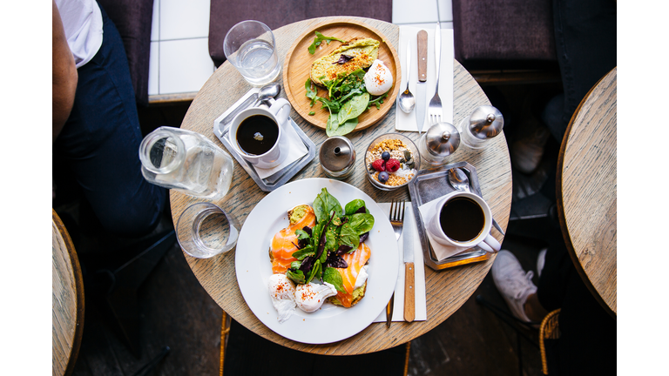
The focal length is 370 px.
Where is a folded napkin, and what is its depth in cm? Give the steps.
Location: (401, 273)
Edge pixels: (407, 203), (414, 320)
Apparent span = sqrt((414 - 407)^2 + (320 - 203)^2) = 117 px
True span ≈ 19.1 cm
Distance = focal length * true span / apparent span = 370 * 19.1 / 117 = 60.4 cm
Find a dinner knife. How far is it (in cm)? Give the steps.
Location: (408, 271)
Edge pixels: (409, 204), (409, 321)
Apparent span = 321 - 204 = 117 px
True span ≈ 19.1 cm
Distance = focal length * true span / apparent span = 370 * 19.1 / 117 = 60.4 cm
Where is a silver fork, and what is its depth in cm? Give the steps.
Location: (397, 230)
Edge pixels: (388, 326), (398, 202)
Apparent span = sqrt((398 - 388)^2 + (326 - 202)^2) = 124 px
True span ≈ 20.7 cm
Distance = focal length * true span / apparent span = 370 * 20.7 / 124 = 61.8 cm
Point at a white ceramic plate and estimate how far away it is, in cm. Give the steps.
Location: (328, 312)
Edge pixels: (248, 217), (379, 312)
Apparent span = sqrt((379 - 248)^2 + (312 - 217)^2) = 162 px
True span ≈ 25.9 cm
Distance = focal length * true span / apparent span = 370 * 25.9 / 162 = 59.2 cm
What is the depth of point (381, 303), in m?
0.587
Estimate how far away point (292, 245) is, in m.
0.589
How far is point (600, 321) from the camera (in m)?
0.723
